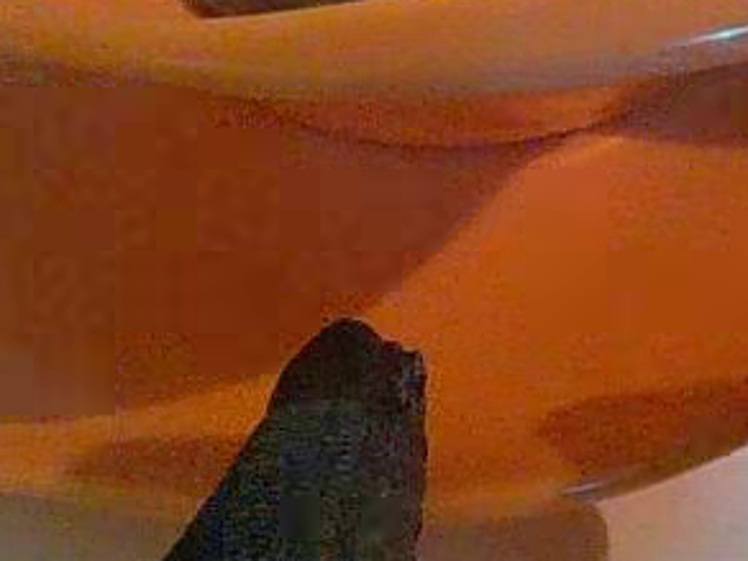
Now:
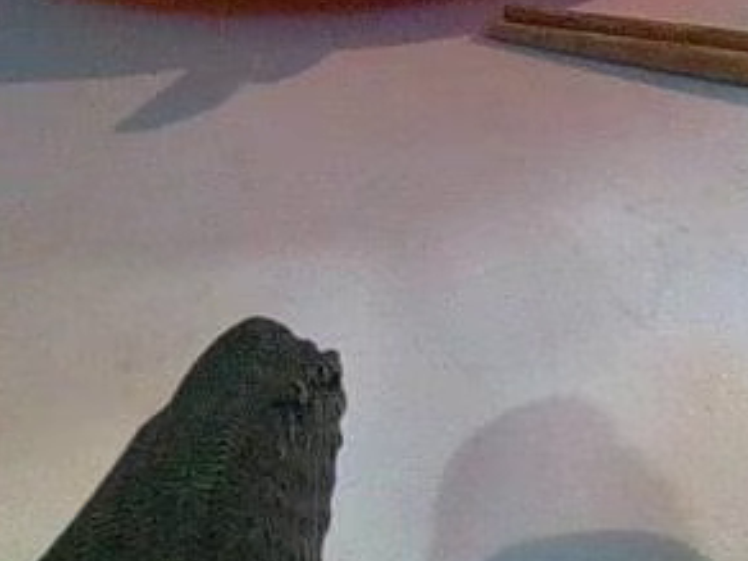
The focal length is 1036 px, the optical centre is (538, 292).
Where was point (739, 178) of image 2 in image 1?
out of view
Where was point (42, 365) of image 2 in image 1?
out of view
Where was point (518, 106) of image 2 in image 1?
out of view
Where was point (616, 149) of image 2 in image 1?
out of view
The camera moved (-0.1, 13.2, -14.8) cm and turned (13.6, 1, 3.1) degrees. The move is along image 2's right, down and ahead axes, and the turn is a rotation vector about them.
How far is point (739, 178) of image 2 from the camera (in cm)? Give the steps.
Match in image 1: out of view, so can't triangulate
Depth ≈ 18.1 cm
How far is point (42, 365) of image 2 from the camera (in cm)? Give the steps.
Match in image 1: out of view, so can't triangulate
Depth ≈ 15.2 cm
